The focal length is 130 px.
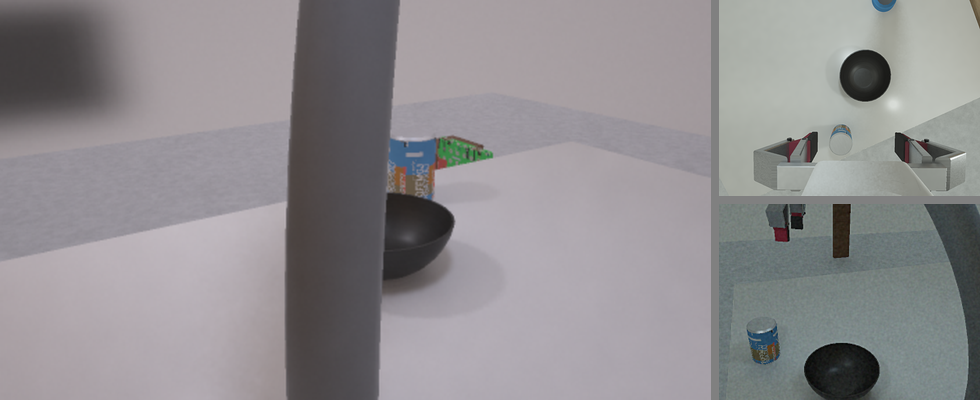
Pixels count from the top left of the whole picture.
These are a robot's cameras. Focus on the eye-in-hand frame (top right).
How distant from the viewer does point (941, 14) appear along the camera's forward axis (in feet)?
1.677

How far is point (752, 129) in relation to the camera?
0.508 m

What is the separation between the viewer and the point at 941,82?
0.525 meters

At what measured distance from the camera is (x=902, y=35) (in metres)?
0.510

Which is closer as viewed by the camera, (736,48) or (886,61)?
(886,61)

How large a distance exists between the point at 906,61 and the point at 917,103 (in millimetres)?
171

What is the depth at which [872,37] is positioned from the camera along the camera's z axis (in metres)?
0.506

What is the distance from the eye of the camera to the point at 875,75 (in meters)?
0.507

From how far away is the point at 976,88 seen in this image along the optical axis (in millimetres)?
531

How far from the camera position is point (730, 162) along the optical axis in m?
0.511

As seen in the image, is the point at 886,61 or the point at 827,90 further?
the point at 827,90

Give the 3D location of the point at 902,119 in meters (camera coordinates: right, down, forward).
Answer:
(0.213, 0.087, 0.527)

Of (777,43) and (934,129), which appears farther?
(934,129)

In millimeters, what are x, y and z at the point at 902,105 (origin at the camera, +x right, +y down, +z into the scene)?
(208, 28, 524)

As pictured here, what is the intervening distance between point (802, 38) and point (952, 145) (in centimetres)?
180.7

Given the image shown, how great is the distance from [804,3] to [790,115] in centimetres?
42.6

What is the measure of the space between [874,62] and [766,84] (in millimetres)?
414
